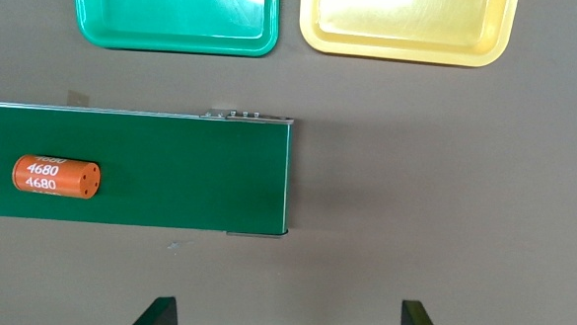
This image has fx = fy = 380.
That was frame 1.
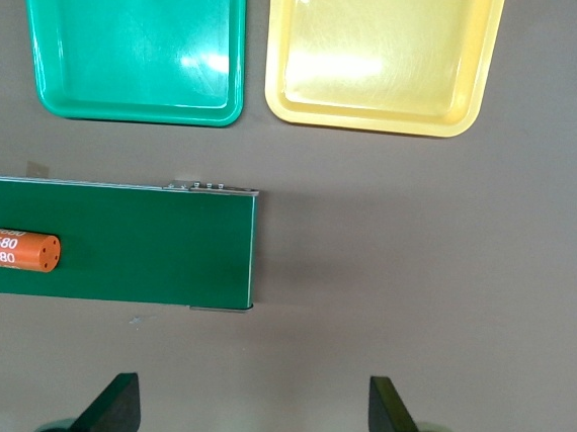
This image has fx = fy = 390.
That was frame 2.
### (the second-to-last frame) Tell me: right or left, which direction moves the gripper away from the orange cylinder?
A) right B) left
A)

